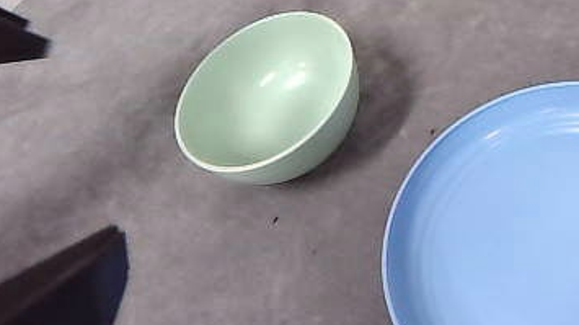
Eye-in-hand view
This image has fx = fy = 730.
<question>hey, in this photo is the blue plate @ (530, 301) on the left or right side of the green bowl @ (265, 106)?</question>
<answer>Right</answer>
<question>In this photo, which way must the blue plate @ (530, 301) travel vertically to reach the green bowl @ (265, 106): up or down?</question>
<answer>Up</answer>
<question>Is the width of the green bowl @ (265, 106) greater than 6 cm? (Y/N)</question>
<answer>Y</answer>
